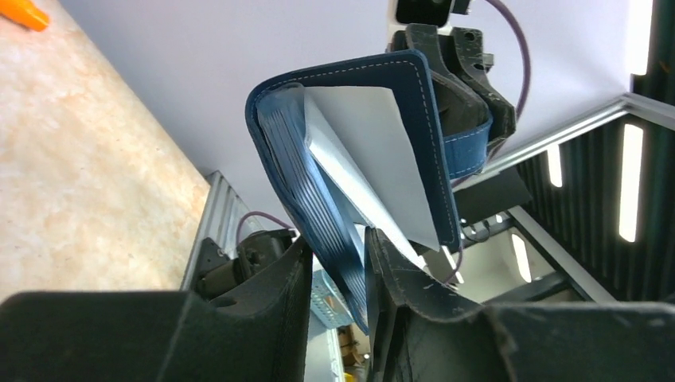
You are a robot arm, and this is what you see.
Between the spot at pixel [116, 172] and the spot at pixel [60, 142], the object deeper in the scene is the spot at pixel [116, 172].
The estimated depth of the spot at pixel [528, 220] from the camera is 178 in.
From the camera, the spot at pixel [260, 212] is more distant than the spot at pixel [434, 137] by 25 in.
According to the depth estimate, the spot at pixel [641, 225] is 112 in from the camera.
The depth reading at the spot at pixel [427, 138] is 5 in.
